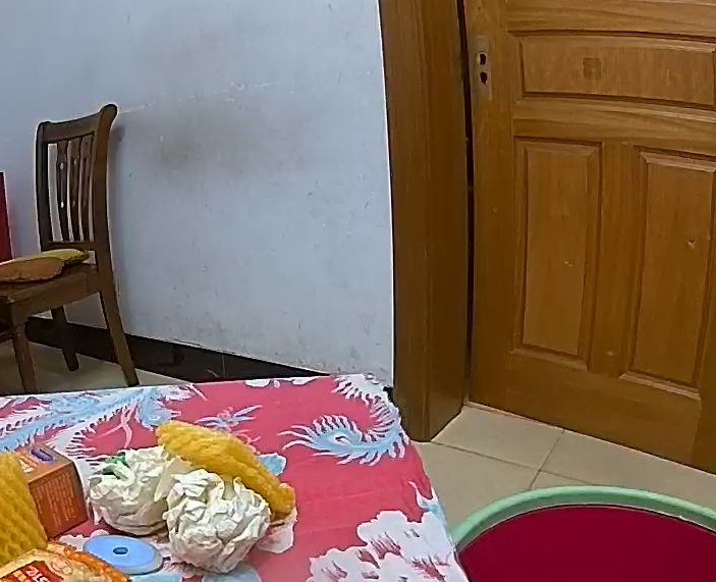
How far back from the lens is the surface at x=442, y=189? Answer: ~60.6 in
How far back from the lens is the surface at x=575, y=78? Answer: ~56.1 in
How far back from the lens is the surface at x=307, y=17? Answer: ~58.2 in
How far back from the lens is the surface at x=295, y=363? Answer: ~69.5 in
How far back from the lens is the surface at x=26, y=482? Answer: ~11.5 in
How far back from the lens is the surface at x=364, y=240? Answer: ~61.2 in
